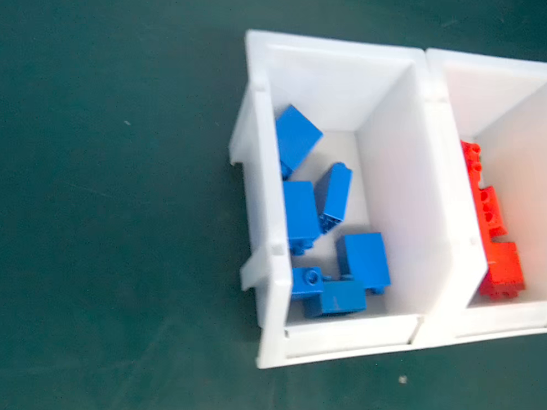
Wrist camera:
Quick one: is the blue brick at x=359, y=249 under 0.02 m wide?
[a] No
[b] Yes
a

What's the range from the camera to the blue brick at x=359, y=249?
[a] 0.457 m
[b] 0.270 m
b

